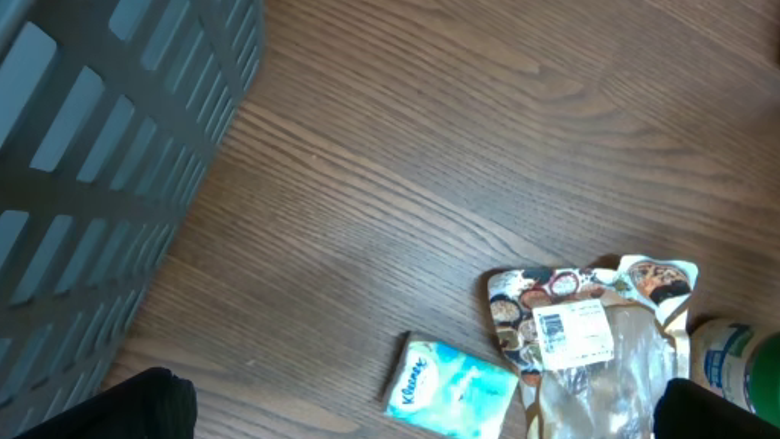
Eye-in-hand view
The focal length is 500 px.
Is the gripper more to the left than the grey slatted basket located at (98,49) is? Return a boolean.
False
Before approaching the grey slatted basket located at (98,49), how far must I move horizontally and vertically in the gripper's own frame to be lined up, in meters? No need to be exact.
left: 0.08; up: 0.06
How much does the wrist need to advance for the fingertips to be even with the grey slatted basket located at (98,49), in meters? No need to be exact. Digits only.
0.06
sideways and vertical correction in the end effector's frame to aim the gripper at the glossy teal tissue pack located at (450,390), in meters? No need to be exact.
right: 0.02; down: 0.16
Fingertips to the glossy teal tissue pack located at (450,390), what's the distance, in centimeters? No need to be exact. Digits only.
23
